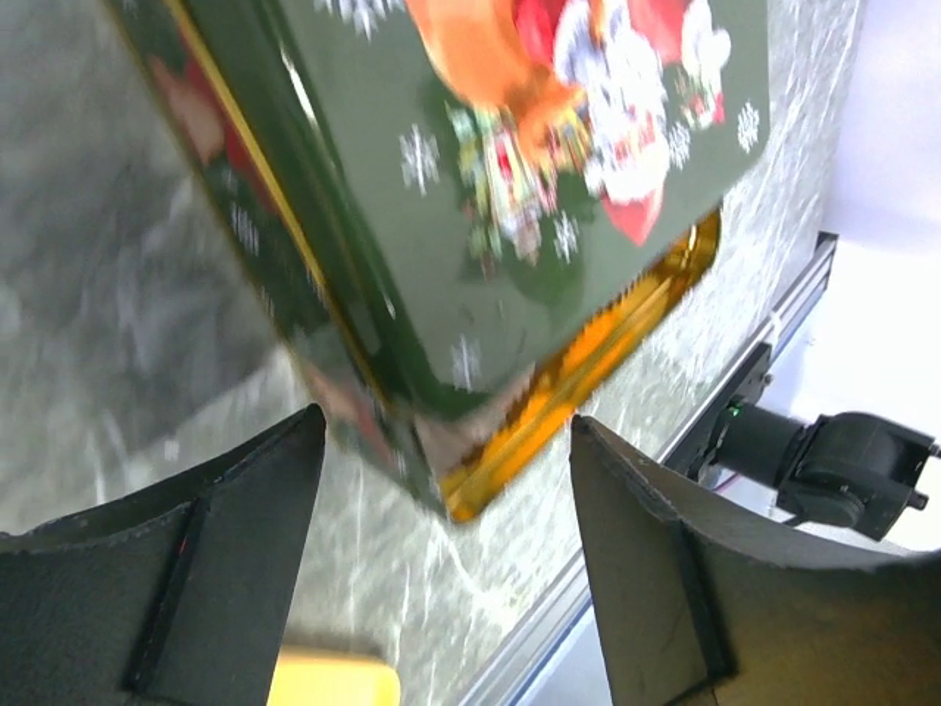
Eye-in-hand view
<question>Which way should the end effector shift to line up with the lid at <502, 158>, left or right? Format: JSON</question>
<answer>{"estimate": "right"}</answer>
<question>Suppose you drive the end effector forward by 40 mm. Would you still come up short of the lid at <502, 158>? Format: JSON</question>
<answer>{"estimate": false}</answer>
